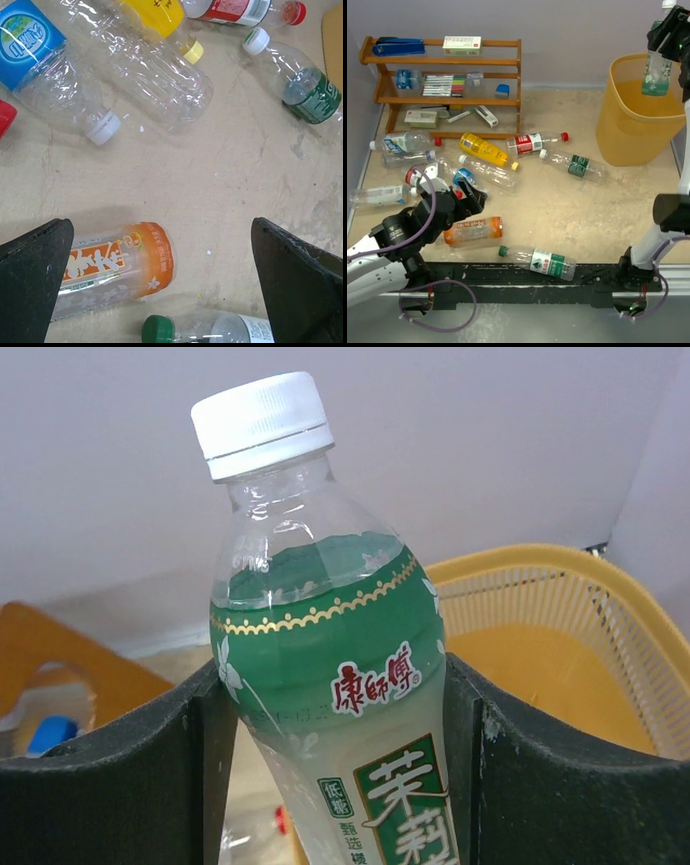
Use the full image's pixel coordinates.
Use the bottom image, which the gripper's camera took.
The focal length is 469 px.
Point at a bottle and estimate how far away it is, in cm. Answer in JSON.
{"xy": [337, 660], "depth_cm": 9.7}
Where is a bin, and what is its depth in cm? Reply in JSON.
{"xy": [623, 617], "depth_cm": 30.2}
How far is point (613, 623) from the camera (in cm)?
31.6
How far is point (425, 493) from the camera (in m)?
0.51
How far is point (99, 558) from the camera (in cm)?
54.5
